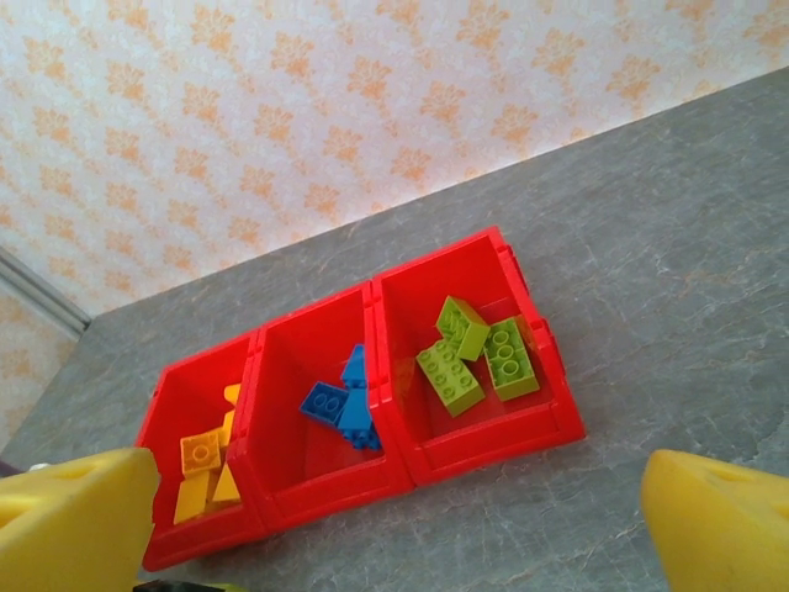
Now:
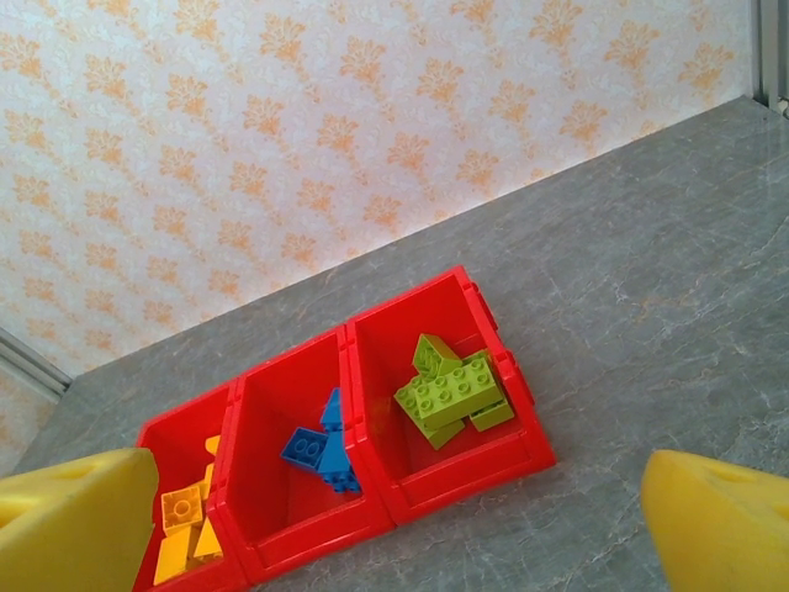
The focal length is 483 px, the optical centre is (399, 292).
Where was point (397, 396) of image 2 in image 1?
[419, 358]
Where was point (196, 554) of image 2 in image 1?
[215, 498]
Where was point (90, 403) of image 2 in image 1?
[110, 344]
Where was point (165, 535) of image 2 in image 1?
[184, 478]
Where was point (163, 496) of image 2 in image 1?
[182, 441]
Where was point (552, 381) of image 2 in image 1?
[583, 353]
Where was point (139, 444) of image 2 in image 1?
[159, 388]
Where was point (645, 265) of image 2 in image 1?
[690, 238]
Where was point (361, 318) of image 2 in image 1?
[387, 276]
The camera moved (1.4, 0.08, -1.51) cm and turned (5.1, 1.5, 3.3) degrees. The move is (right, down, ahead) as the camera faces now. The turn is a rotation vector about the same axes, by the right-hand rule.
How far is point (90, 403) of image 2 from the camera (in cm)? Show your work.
Same point in image 1: (110, 344)
Lens distortion: small
Corrected for the turn = (110, 344) rotated by (-5.1, -1.5, -3.3) degrees = (93, 407)
Shift in y = 407 - 403 = 4 px, too small to triangulate
Depth ≈ 76.1 cm
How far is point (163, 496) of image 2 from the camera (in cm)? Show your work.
Same point in image 1: (182, 441)
Lens distortion: small
Corrected for the turn = (182, 441) rotated by (-5.1, -1.5, -3.3) degrees = (170, 505)
Shift in y = 505 - 496 = 9 px, too small to triangulate
Depth ≈ 45.2 cm
